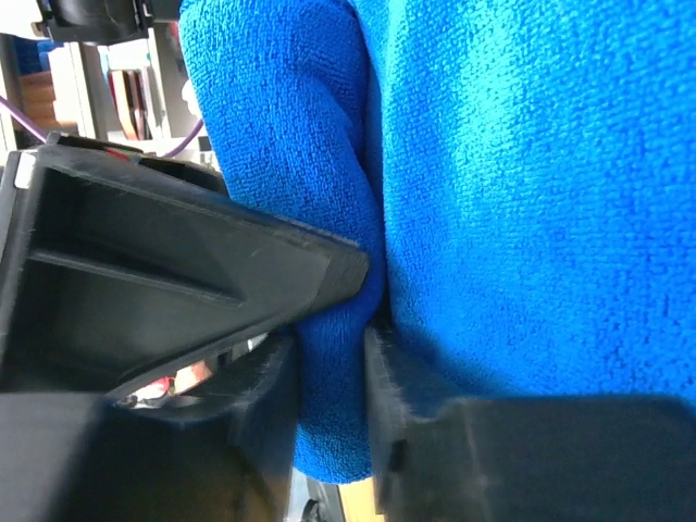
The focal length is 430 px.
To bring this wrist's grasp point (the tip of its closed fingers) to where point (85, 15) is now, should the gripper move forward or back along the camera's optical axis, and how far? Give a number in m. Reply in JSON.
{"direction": "forward", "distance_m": 0.187}

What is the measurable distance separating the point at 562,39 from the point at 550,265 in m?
0.036

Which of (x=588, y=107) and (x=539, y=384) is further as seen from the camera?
(x=539, y=384)

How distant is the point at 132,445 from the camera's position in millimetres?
39

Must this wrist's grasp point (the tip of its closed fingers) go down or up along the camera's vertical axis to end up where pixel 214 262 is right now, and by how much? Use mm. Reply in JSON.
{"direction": "up", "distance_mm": 20}

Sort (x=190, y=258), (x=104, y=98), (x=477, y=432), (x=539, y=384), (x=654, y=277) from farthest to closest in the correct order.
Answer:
(x=104, y=98) → (x=190, y=258) → (x=539, y=384) → (x=654, y=277) → (x=477, y=432)

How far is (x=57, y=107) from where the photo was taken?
182.1 cm

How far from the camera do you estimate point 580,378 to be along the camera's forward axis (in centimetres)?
7.6

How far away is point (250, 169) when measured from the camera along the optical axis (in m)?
0.114

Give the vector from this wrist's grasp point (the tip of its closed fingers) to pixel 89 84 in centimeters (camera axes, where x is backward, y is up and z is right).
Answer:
(-171.4, 80.9, -113.7)

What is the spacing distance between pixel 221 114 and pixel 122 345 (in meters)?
0.067

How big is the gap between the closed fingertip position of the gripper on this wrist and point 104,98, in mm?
2183

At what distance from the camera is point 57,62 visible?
1808mm

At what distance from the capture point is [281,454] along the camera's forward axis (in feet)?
0.319

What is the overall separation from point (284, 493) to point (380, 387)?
0.132 ft

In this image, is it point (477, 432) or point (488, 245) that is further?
point (488, 245)

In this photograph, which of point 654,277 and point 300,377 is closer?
point 654,277

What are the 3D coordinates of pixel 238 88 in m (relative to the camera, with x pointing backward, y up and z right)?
(-0.107, 0.044, -0.028)

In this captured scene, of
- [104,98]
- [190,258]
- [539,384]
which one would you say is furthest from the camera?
[104,98]

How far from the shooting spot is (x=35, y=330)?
0.365ft

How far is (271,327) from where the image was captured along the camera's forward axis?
0.114 metres

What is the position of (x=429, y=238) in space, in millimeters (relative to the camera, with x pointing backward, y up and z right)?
(-104, 6, 19)

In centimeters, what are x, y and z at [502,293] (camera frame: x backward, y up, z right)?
(-8.7, -0.6, 3.1)

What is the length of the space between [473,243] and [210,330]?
0.232 ft

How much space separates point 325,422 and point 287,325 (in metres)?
0.031

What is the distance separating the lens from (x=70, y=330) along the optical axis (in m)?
0.114

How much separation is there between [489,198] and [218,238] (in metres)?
0.066
